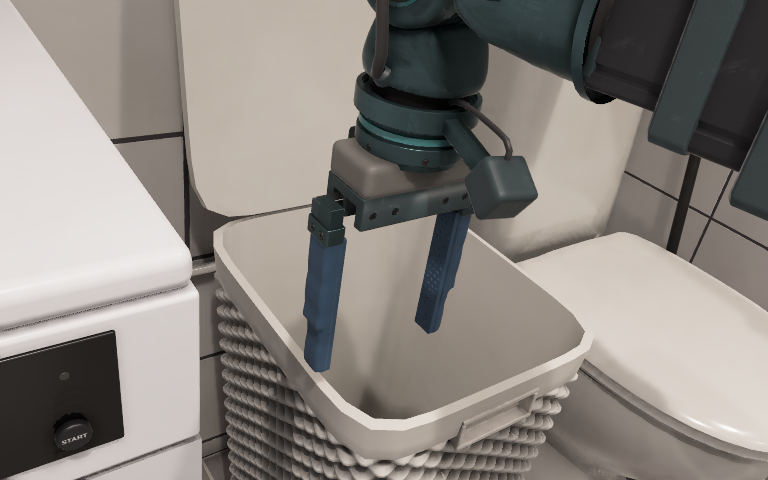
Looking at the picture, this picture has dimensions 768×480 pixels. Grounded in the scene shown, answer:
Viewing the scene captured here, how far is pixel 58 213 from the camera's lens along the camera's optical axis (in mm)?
302

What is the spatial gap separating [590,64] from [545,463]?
1.030 metres

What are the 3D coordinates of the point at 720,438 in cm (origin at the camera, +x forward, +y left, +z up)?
(81.7, -41.0, -24.2)

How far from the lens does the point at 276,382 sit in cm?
71.6

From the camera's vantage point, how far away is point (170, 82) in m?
0.831

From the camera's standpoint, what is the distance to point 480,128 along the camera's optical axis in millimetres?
1035

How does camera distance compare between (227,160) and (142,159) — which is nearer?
(227,160)

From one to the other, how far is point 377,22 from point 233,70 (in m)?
0.492

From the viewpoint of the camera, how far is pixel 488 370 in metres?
0.899

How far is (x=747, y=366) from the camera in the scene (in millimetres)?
917

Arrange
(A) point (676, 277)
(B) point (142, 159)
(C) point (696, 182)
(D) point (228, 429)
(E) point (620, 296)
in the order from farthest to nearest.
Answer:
(C) point (696, 182) > (A) point (676, 277) > (E) point (620, 296) > (D) point (228, 429) > (B) point (142, 159)

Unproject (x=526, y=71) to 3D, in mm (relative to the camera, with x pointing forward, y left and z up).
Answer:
(950, -202, 239)

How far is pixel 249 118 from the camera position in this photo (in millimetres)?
797

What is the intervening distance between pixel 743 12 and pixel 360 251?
30.76 inches

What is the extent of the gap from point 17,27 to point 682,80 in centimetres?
48.4

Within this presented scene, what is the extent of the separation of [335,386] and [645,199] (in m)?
0.827

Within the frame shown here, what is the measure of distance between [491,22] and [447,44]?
0.139 ft

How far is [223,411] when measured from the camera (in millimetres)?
1191

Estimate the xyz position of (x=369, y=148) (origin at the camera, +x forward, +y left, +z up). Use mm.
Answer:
(359, 8, 49)

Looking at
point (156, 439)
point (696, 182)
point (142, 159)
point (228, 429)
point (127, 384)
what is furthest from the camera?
point (696, 182)

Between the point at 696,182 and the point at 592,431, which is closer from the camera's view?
the point at 592,431

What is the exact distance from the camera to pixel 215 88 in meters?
0.760

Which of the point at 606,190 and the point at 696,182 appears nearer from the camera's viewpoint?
the point at 606,190
